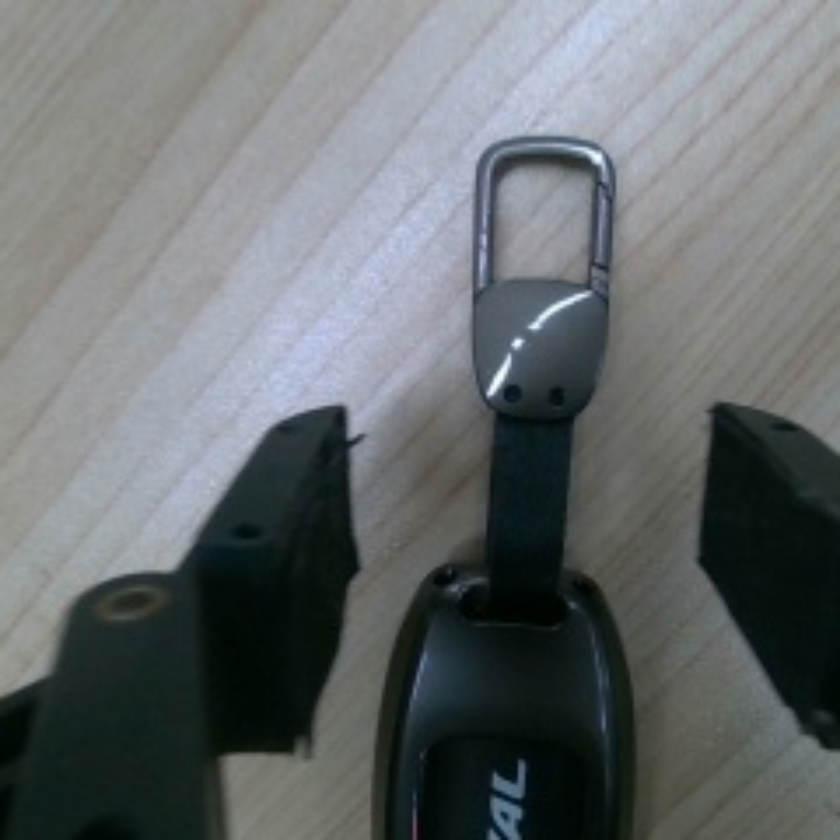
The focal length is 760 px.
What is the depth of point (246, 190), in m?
0.124
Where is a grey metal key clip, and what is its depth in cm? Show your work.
Pixel: (537, 316)
Opposite edges: (534, 418), (548, 139)
Size in pixels = sqrt((548 - 534)^2 + (418 - 139)^2) = 279 px
Physical size: about 4.3 cm
Distance from the camera = focal length * physical size / size in pixels = 760 * 4.3 / 279 = 11.7 cm
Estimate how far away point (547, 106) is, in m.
0.118
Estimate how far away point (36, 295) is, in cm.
12.9
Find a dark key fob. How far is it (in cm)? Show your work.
Pixel: (505, 712)
Opposite edges: (383, 701), (628, 701)
Size in pixels = 628 - 383 = 245 px
Physical size: about 3.7 cm
Distance from the camera = focal length * physical size / size in pixels = 760 * 3.7 / 245 = 11.5 cm
